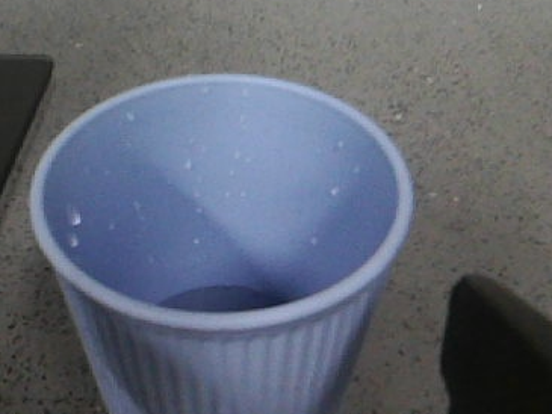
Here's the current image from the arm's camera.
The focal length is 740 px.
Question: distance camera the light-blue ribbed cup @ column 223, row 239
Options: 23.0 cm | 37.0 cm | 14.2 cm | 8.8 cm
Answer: 23.0 cm

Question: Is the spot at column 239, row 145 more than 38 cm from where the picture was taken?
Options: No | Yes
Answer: No

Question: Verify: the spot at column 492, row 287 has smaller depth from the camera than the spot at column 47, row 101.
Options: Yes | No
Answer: Yes

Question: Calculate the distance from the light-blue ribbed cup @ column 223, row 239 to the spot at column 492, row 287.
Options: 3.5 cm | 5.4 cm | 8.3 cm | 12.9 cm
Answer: 12.9 cm

